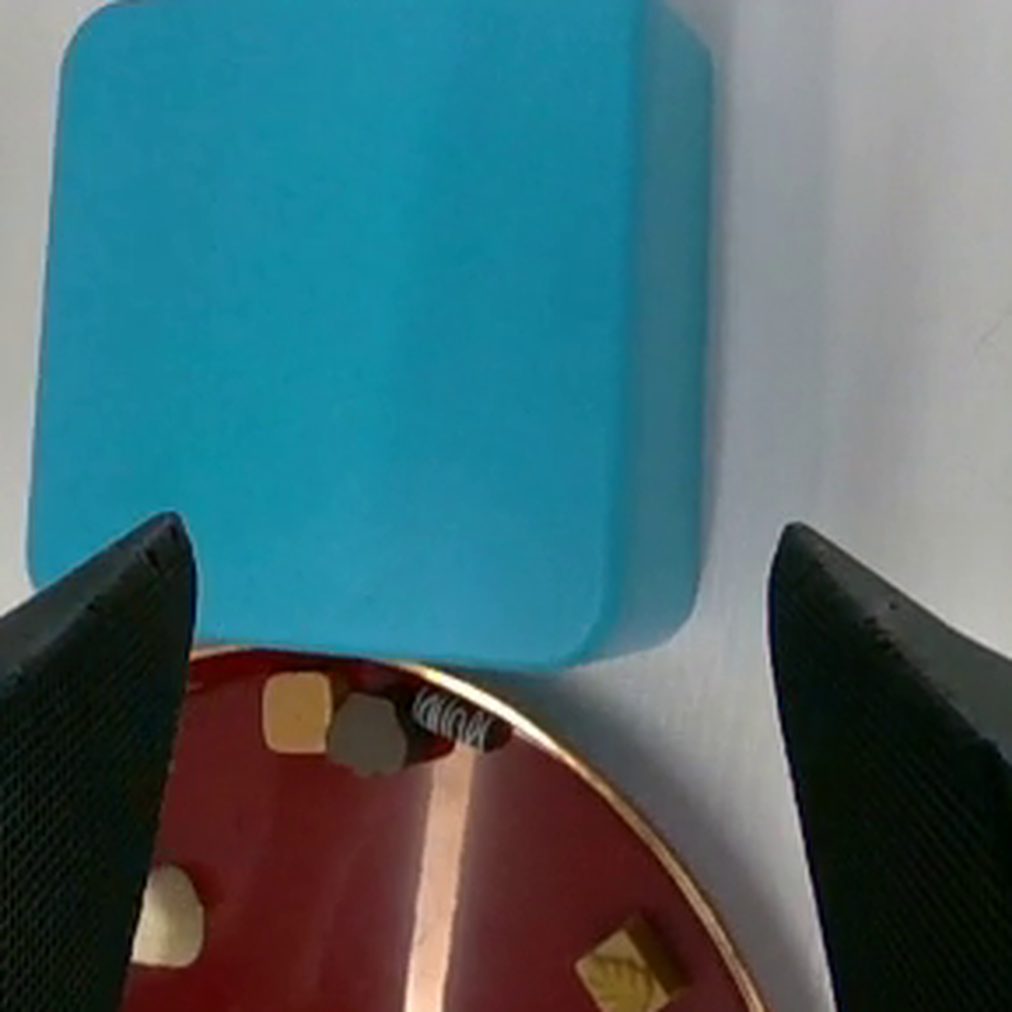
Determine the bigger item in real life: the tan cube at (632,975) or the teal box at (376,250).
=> the teal box
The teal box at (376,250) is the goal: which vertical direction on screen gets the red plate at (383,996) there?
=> up
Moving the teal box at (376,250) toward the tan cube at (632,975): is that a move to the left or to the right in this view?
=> right
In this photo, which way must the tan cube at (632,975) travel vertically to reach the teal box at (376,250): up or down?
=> up
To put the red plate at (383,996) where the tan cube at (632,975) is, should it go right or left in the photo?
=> right
